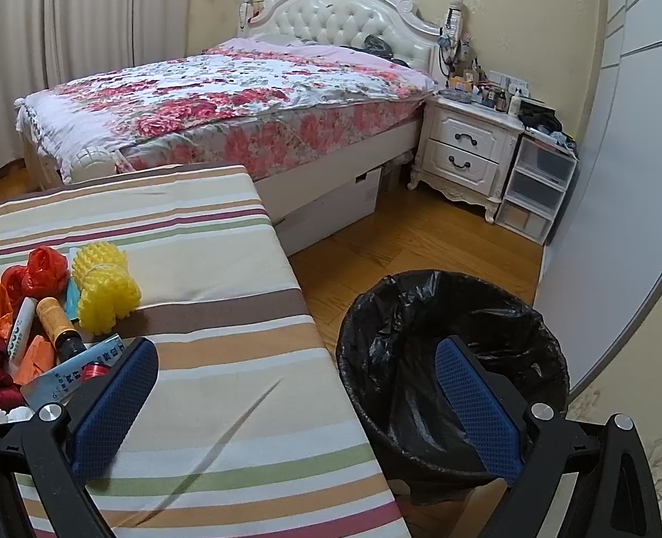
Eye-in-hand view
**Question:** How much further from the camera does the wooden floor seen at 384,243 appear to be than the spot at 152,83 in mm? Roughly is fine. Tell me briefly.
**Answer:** Roughly 452 mm.

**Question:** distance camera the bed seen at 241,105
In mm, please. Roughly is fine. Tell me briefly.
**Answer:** Roughly 770 mm.

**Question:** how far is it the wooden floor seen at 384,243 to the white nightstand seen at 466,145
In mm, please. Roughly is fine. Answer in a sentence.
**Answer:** I get 697 mm.

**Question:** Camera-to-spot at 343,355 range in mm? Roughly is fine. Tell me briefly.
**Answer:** Close to 316 mm.

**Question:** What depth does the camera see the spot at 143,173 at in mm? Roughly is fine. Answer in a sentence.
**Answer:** The spot at 143,173 sits about 408 mm away.

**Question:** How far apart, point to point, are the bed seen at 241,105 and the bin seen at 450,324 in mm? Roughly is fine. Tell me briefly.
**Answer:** Roughly 712 mm.

